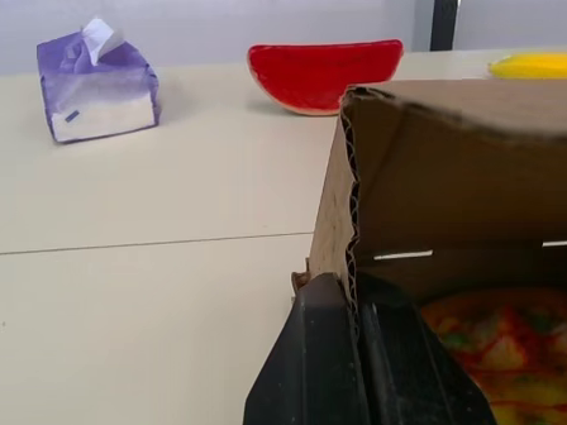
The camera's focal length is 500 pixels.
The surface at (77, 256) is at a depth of 32cm.
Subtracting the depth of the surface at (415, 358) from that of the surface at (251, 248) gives 25cm.
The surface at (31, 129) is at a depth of 50cm.
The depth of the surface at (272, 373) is 7cm.
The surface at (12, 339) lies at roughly 26cm from the camera.
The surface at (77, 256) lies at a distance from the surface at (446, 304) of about 23cm.
